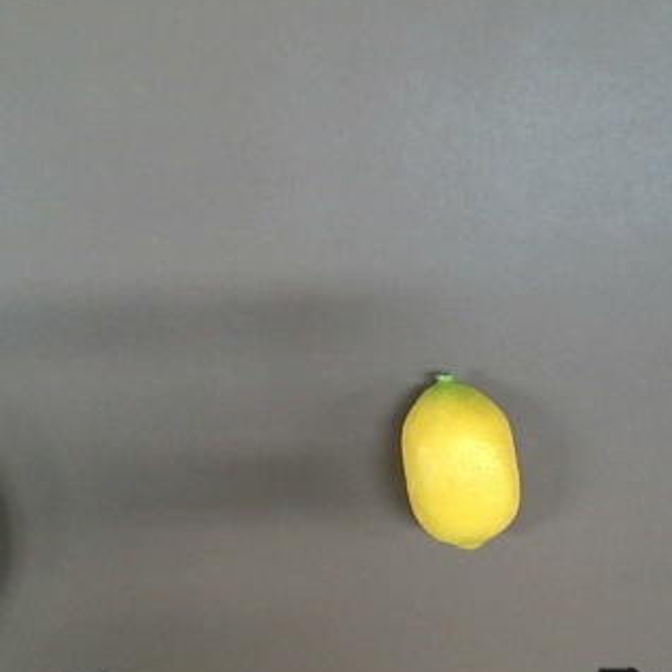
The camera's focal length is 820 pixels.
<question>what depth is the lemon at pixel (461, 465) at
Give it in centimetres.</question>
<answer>That's 41 centimetres.</answer>
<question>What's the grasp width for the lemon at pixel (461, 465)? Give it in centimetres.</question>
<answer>About 6 centimetres across.</answer>
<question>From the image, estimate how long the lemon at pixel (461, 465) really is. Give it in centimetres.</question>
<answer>around 9 centimetres</answer>
